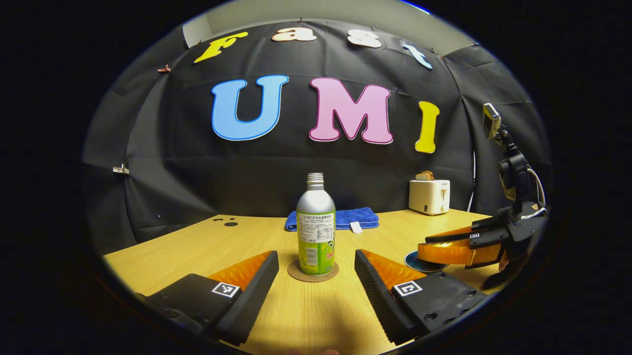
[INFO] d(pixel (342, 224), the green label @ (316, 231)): 28.0 cm
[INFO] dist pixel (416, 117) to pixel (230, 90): 89.6 cm
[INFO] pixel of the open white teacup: no open white teacup in view
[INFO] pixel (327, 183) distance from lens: 65.5 cm
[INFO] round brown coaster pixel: (303, 277)
